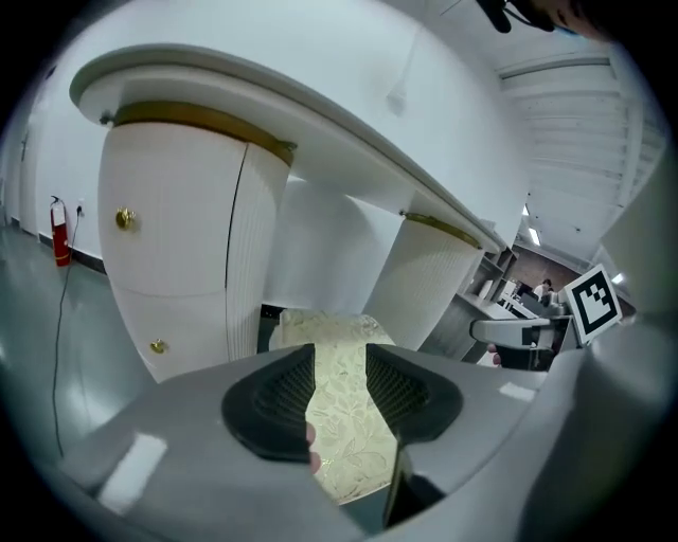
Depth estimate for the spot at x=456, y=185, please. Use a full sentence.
From the lens, the spot at x=456, y=185 is about 997 mm away.
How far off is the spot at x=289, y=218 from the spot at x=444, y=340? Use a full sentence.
The spot at x=444, y=340 and the spot at x=289, y=218 sit about 1482 mm from each other.
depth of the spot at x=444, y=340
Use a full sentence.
The camera sees the spot at x=444, y=340 at a depth of 1148 mm.
